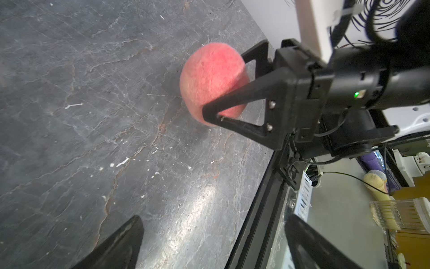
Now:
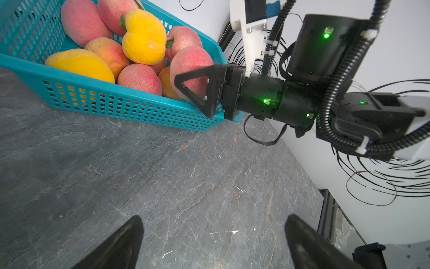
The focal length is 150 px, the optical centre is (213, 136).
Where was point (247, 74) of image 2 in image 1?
moved
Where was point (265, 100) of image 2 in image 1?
moved
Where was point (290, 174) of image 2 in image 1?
hidden
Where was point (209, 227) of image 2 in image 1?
[146, 88]
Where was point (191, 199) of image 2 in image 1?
[114, 54]
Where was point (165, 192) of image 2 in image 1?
[62, 35]
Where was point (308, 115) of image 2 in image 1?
moved
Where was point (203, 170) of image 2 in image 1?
[132, 26]
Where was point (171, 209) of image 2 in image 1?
[77, 57]
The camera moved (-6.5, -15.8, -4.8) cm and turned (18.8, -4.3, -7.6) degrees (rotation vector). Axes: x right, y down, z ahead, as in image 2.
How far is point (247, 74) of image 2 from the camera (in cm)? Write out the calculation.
In image 1: it moved, so can't triangulate
Depth by eye ≈ 20.9 cm
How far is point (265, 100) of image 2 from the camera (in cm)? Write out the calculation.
In image 1: it moved, so can't triangulate
Depth by eye ≈ 20.3 cm
